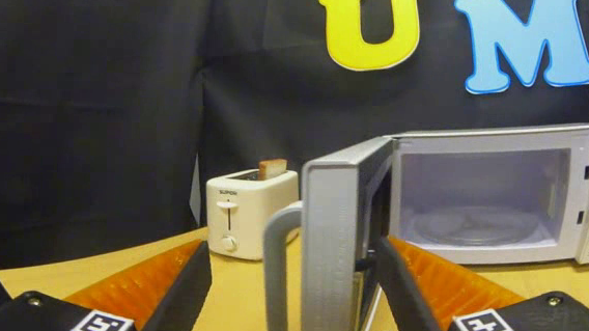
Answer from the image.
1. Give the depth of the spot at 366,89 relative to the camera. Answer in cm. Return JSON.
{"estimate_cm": 84.6}
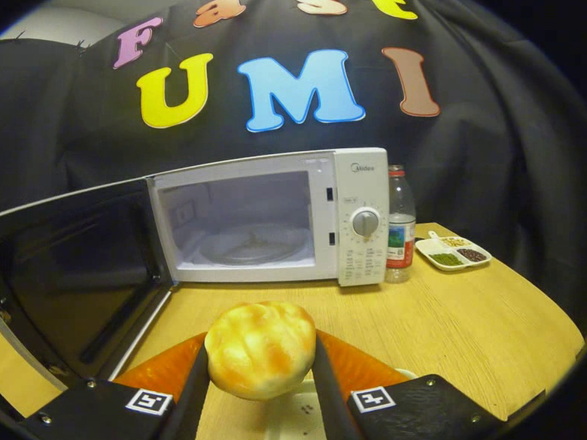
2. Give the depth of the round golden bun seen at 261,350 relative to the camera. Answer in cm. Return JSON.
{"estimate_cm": 9.9}
